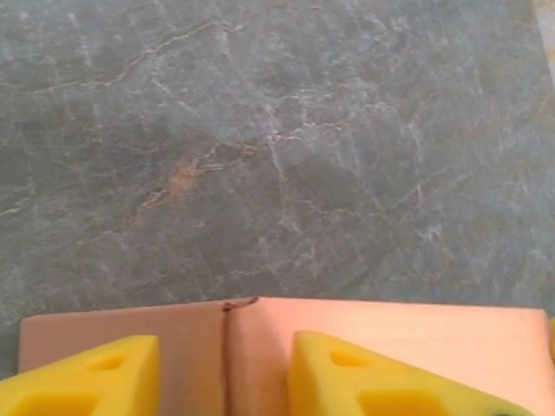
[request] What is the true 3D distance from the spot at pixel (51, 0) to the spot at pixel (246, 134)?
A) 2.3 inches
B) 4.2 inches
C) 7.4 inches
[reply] B
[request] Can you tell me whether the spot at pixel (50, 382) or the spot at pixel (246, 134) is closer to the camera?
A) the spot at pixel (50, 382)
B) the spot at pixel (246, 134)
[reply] A
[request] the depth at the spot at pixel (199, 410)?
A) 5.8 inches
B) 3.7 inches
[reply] B
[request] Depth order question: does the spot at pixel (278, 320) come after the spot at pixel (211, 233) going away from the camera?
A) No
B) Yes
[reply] A
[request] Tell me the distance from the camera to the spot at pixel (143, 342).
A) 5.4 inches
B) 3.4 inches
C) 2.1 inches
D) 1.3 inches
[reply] B
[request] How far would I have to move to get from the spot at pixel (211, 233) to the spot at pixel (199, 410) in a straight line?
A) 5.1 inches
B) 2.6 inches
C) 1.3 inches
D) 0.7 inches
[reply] A
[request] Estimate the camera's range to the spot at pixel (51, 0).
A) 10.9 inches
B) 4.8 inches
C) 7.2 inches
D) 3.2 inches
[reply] C
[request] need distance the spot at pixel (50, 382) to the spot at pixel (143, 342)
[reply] 0.7 inches.
